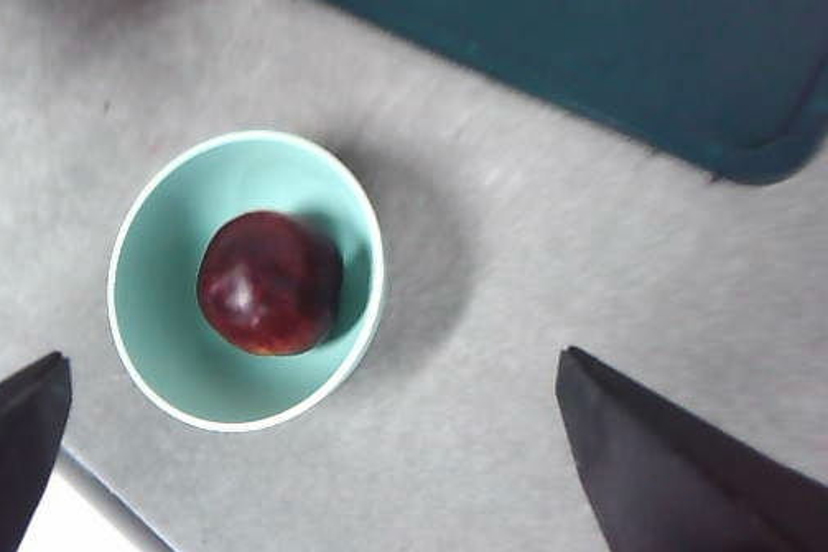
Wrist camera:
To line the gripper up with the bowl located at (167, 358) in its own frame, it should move 6.4 cm left and 10.8 cm down.
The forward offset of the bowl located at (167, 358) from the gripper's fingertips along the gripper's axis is 16.8 cm.
